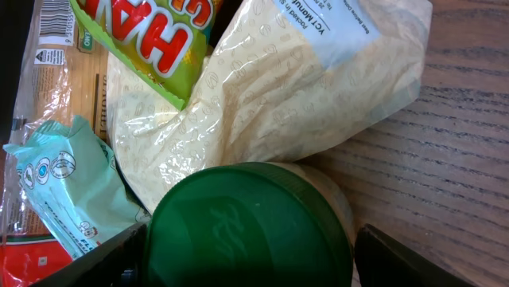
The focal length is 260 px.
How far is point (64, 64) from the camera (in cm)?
17.7
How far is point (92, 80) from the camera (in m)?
0.184
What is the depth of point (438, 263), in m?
0.124
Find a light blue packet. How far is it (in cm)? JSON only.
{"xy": [71, 183], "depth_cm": 13.2}
